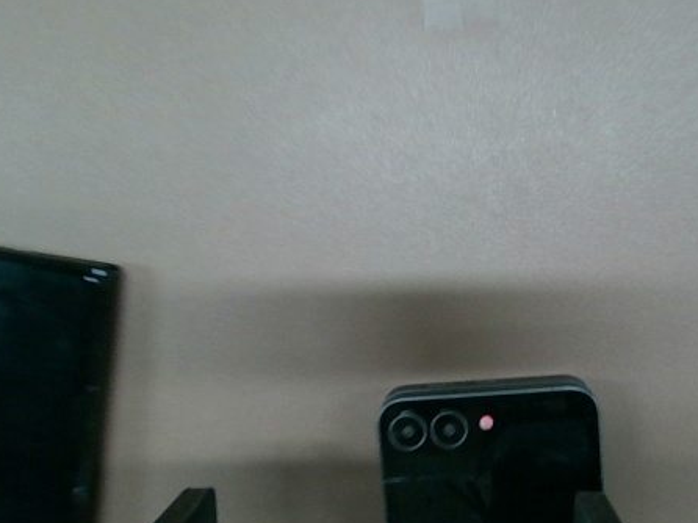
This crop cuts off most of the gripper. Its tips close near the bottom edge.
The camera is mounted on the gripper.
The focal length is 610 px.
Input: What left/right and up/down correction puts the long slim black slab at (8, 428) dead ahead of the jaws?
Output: 5.3 in to the left, then 0.3 in up
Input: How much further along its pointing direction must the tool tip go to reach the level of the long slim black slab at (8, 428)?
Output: 1.6 in
